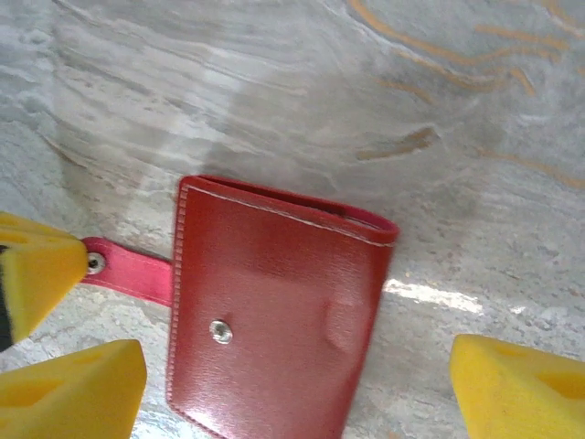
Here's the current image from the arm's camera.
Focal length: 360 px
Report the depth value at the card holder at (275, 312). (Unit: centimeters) around 12.3 centimeters
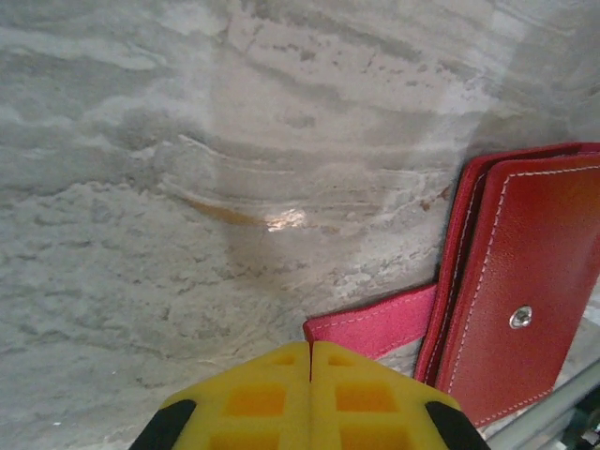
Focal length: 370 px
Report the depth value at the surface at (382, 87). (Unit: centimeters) around 8.0 centimeters
